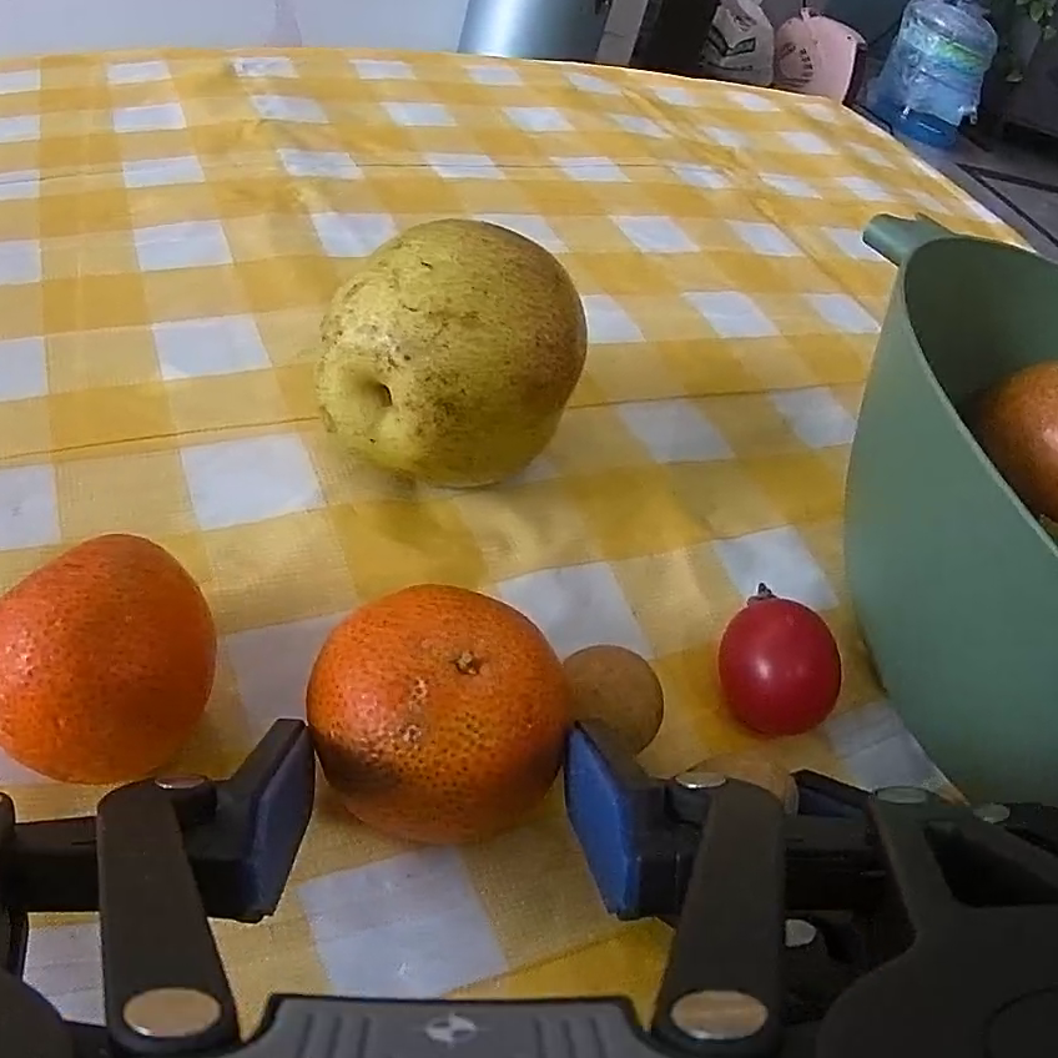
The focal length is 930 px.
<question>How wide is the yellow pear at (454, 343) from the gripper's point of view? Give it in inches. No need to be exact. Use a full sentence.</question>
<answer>The breadth of the yellow pear at (454, 343) is about 2 inches.</answer>
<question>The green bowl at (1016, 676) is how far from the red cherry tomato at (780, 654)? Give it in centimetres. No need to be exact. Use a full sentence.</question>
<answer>As the crow flies, the red cherry tomato at (780, 654) to the green bowl at (1016, 676) is 5 centimetres.</answer>
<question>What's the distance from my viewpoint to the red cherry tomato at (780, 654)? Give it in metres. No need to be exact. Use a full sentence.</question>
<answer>Along the camera's viewing axis, the red cherry tomato at (780, 654) is 0.19 metres out.</answer>
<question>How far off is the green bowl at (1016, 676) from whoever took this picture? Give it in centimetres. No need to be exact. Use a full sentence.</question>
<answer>Along the camera's viewing axis, the green bowl at (1016, 676) is 15 centimetres out.</answer>
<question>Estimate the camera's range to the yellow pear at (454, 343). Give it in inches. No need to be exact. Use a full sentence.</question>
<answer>The distance between the lens and the yellow pear at (454, 343) is 7 inches.</answer>
